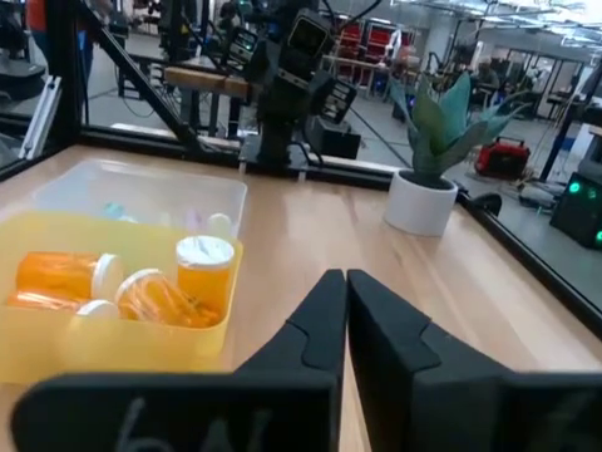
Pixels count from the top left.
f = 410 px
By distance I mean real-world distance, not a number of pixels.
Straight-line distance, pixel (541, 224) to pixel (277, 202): 11.9 ft.
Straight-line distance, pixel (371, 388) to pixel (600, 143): 13.9 ft.
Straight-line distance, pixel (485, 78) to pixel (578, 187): 4.4 ft.
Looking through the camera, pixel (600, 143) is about 11.1 ft away.
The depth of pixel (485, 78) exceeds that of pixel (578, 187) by 1.7 ft.
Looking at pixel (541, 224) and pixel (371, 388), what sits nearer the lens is pixel (371, 388).
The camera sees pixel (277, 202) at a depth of 2.1 ft.
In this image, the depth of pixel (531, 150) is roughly 13.5 ft.
